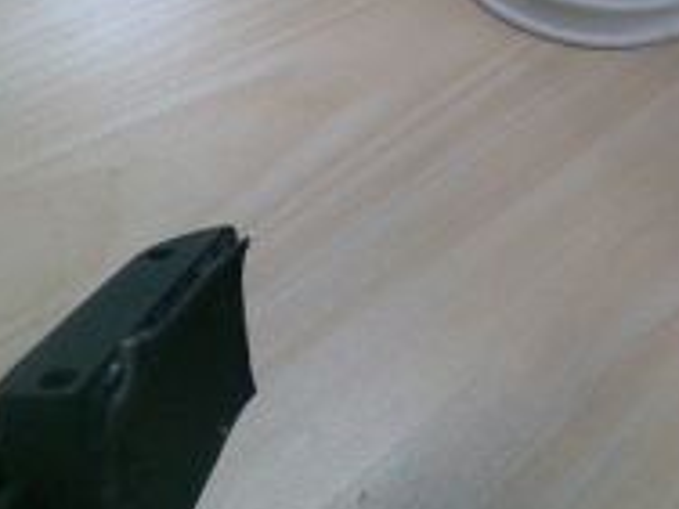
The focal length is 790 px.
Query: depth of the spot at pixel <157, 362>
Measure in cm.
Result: 7.9
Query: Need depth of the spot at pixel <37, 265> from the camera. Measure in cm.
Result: 17.1
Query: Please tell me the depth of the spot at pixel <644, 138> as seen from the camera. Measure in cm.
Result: 18.4
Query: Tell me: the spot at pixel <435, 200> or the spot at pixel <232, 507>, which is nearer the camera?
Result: spot at pixel <232, 507>
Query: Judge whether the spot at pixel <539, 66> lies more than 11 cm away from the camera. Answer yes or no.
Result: yes
